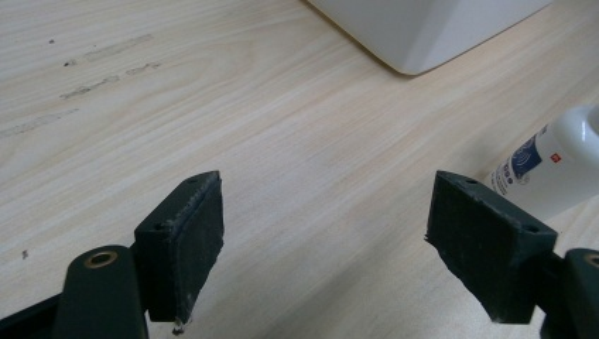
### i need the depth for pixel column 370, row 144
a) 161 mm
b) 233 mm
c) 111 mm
a

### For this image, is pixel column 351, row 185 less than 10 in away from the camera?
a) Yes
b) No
a

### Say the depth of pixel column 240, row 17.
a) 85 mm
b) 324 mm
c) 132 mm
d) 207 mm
d

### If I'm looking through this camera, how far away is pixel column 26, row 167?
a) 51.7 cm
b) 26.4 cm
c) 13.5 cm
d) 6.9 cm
c

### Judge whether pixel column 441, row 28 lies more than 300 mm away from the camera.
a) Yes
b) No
b

